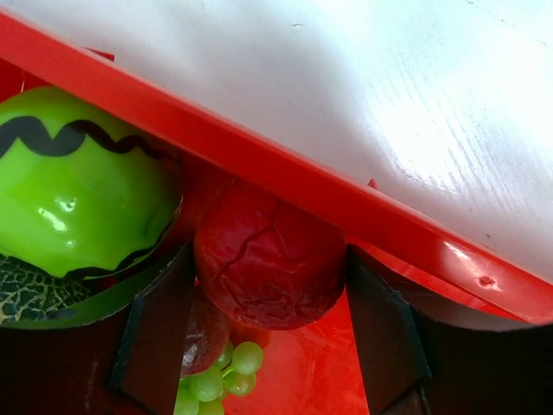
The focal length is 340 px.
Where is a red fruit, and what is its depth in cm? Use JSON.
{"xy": [270, 259], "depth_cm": 11.7}
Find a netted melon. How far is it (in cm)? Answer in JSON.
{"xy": [26, 299], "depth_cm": 13.2}
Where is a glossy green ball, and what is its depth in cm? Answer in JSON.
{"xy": [69, 190], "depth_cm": 11.4}
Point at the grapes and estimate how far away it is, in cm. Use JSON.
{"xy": [212, 380], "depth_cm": 18.5}
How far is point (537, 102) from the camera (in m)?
0.15
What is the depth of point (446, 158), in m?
0.16
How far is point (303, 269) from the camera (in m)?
0.12
